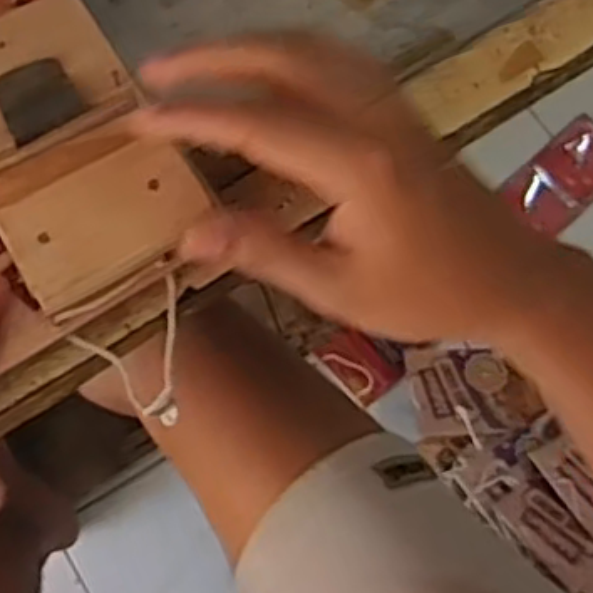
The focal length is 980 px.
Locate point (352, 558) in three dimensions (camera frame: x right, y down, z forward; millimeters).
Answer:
(32, 156, 593)

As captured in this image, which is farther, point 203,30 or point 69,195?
point 203,30

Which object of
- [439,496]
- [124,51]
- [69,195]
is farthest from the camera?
[439,496]

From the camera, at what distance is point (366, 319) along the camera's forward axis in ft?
1.278

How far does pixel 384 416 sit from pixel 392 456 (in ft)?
2.343

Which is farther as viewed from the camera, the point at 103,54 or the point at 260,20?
the point at 260,20

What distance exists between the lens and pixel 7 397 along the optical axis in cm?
39.9

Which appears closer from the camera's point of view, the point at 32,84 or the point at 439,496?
the point at 32,84

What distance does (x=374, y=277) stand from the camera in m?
0.380

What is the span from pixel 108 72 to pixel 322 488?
1.012ft

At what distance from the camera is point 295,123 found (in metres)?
0.362

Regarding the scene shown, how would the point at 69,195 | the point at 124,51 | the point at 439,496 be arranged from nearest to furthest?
the point at 69,195, the point at 124,51, the point at 439,496

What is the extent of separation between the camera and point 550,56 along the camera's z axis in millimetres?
479

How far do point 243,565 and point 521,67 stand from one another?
0.353 metres

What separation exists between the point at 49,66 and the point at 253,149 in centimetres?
10.3

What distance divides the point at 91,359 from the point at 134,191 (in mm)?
75

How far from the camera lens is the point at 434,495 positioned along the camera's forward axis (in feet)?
2.051

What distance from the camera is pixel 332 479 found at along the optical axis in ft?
1.992

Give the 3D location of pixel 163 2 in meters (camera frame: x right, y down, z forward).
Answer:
(-0.064, -0.140, 0.463)

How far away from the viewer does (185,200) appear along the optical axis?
1.271ft

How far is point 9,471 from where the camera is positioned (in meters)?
1.203

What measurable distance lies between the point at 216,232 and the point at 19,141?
0.305 ft

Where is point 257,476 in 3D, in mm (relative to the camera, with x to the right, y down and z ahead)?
(-26, 116, 632)
